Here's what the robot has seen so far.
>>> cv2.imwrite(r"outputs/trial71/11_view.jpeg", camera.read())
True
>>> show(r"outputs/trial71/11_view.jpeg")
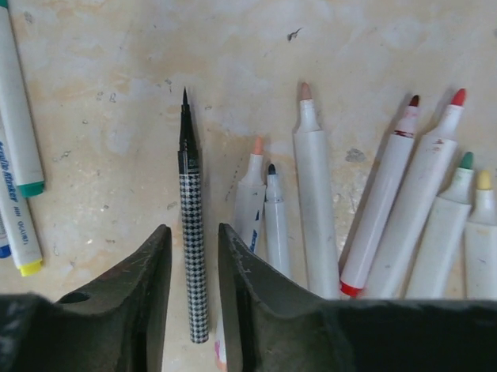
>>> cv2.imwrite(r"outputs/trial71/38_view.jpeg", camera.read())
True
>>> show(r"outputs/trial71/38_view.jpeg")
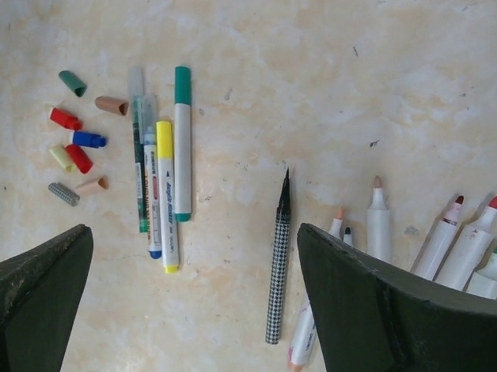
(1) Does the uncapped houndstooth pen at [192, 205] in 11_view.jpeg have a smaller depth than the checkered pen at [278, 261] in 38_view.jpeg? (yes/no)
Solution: yes
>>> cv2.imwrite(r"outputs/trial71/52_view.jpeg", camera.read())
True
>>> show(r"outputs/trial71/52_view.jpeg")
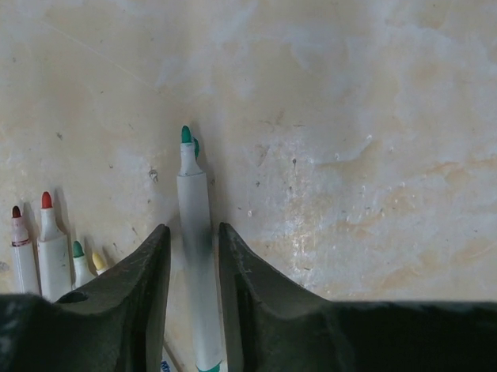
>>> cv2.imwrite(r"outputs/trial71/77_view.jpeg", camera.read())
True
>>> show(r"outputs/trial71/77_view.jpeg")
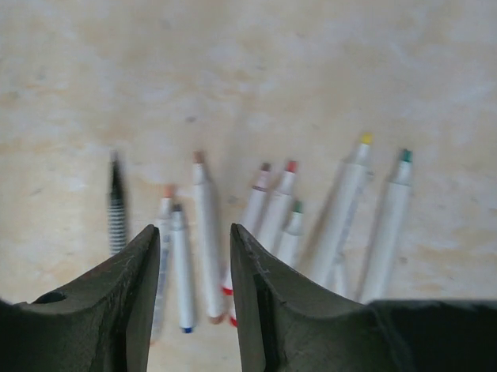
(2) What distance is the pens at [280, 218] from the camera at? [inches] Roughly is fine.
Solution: 8 inches
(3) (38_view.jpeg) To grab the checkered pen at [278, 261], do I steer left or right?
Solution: right
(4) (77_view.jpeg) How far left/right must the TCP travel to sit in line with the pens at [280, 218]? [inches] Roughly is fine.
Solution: right: 2 inches
